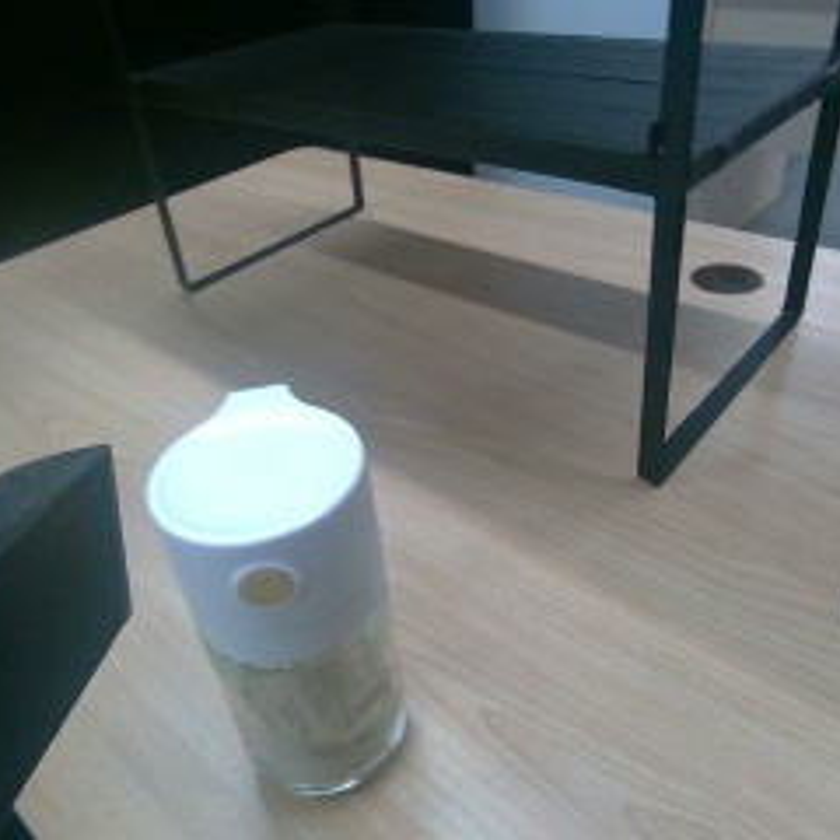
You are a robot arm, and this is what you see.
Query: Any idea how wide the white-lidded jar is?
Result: That'd be about 6.0 cm.
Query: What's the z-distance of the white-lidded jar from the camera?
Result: I'd say 23.1 cm.
